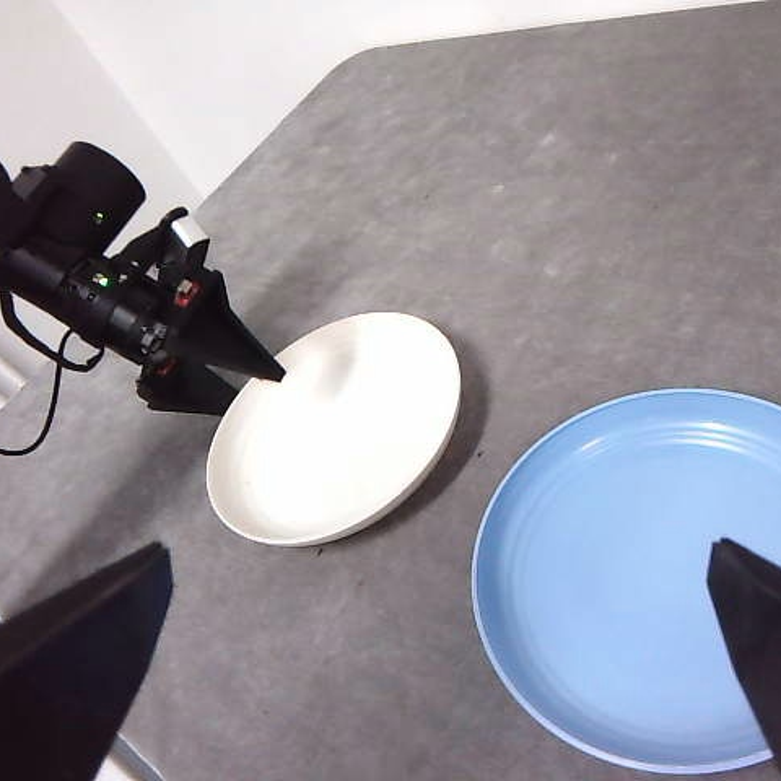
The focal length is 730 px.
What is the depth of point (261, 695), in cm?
42.7
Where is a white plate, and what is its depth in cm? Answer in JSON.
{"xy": [337, 427], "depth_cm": 53.8}
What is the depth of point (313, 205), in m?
0.773
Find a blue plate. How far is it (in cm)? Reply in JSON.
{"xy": [687, 576], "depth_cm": 36.7}
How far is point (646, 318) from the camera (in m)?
0.489
